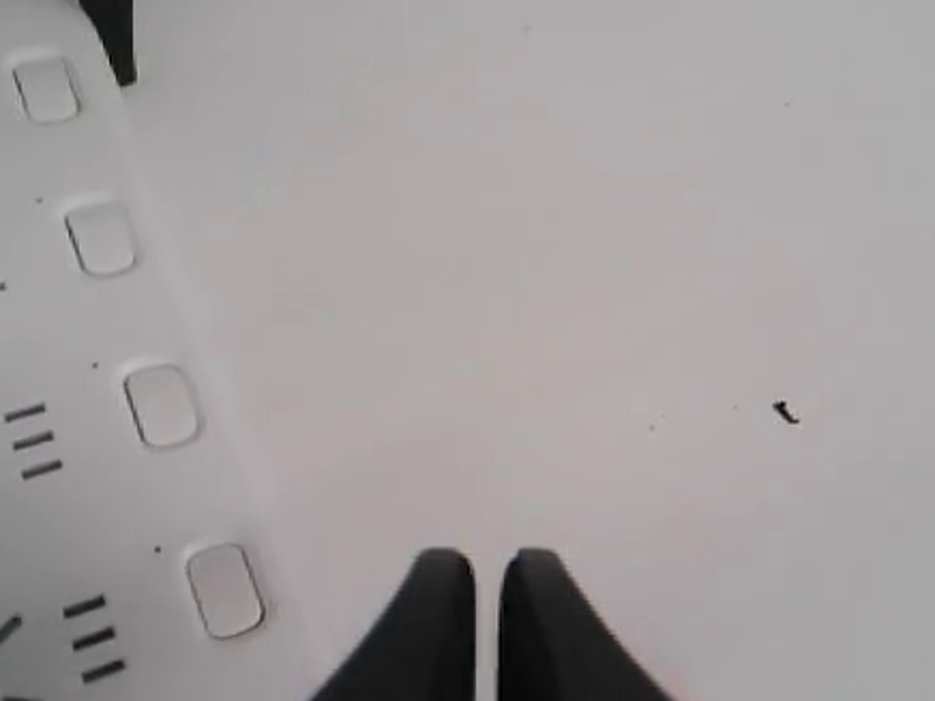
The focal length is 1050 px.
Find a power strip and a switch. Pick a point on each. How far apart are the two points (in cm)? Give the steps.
Power strip: pixel (112, 644), depth ≈ 20.1 cm
Switch: pixel (221, 577), depth ≈ 21.1 cm
Offset in the image plane ≈ 2.1 cm
Depth offset = 21.1 - 20.1 = 1.0 cm
Straight-line distance = √(offset in the image plane² + depth offset²) = √(2.1² + 1.0²) = 2.3 cm
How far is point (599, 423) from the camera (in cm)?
27.7
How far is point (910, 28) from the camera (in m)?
0.37
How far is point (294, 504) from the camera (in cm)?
25.0
